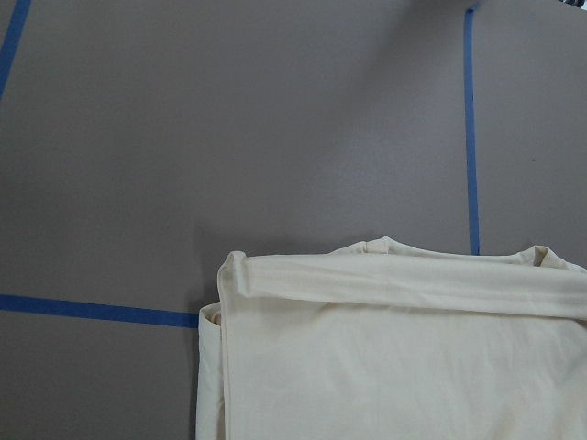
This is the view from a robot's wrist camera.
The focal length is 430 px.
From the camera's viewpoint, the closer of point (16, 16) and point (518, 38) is point (16, 16).
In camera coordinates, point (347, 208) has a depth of thirty-six centimetres.
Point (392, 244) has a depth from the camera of thirty-six centimetres.
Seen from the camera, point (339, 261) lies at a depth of thirty-three centimetres.
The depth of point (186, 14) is thirty-six centimetres.
